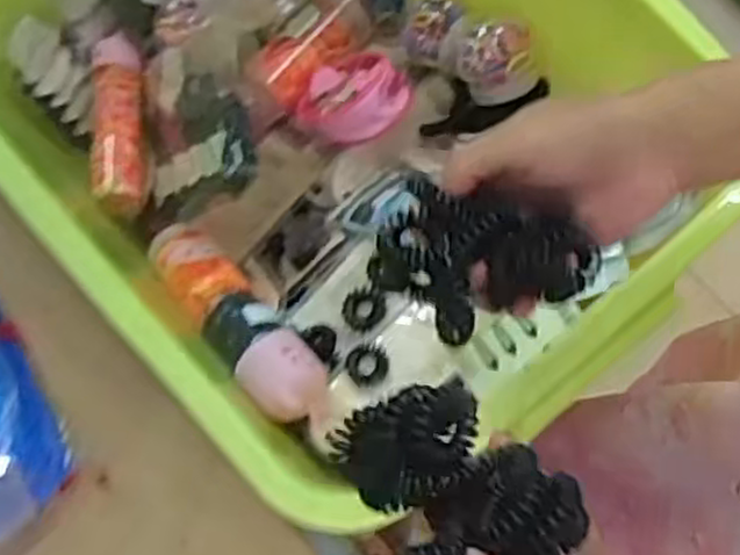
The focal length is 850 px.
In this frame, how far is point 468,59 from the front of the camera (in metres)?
0.678

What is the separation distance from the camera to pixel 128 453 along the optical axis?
1.700ft

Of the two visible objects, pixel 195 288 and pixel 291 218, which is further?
pixel 291 218

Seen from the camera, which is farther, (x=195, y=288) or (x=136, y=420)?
(x=195, y=288)

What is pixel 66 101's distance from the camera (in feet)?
2.569

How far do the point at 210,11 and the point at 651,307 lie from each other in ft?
1.365

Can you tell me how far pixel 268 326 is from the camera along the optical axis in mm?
606

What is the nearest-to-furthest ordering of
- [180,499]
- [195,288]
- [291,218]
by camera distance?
[180,499]
[195,288]
[291,218]

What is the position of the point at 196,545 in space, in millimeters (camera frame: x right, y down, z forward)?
(-100, 157, 495)

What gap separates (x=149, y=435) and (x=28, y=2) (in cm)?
40.4

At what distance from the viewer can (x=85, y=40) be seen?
0.784m

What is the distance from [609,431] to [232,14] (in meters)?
0.460

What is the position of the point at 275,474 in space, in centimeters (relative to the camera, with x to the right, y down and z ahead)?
(-5.1, 11.1, 47.4)

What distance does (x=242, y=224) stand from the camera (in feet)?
2.521

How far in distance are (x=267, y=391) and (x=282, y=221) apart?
226 mm

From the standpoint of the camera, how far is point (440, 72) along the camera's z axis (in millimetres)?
751

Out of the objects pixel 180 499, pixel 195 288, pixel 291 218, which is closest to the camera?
pixel 180 499

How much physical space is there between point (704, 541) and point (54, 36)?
0.653 metres

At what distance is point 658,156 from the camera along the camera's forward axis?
36.5 cm

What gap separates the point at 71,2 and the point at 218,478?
1.498ft

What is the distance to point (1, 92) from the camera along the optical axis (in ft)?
2.404

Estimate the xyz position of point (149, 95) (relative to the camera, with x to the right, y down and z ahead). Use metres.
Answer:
(-0.190, -0.156, 0.798)
